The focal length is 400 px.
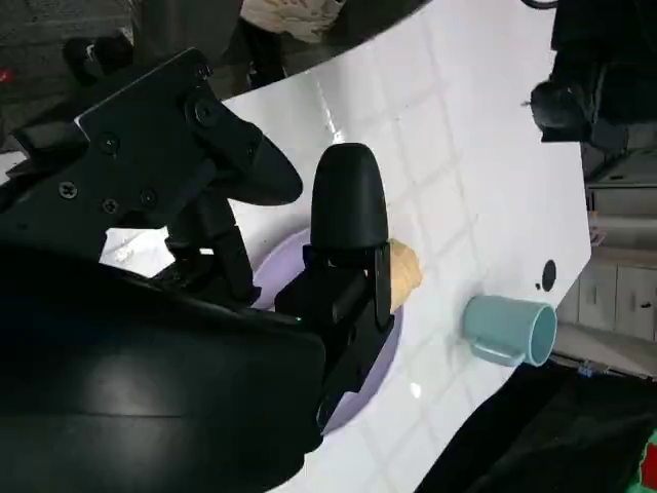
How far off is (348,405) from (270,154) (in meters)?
0.37

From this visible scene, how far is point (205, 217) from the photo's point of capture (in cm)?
12.6

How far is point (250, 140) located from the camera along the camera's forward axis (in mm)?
108

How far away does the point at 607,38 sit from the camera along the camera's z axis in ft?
0.79

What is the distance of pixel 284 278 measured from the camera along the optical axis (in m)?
0.38

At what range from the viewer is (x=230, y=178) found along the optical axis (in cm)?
10.8

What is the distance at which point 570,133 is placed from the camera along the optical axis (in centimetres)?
26.2

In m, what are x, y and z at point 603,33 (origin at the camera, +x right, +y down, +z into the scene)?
(0.166, -0.132, 0.242)

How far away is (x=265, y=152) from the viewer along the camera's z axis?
11.4cm

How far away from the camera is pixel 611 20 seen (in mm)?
237

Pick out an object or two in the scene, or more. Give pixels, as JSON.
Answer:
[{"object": "mug", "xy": [510, 329]}]

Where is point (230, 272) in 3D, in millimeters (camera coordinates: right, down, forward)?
(-33, 7, 134)

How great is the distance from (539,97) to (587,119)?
0.106 feet
